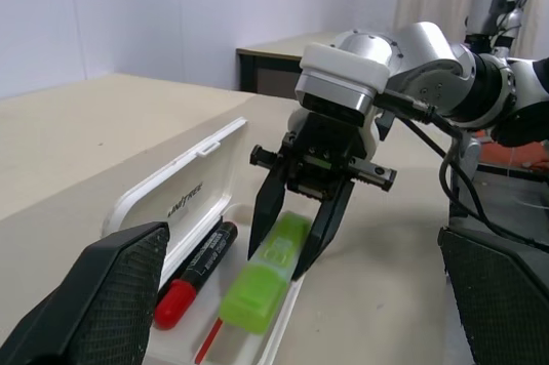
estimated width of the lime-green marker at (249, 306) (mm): 27
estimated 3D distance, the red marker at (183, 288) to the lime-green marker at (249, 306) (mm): 71
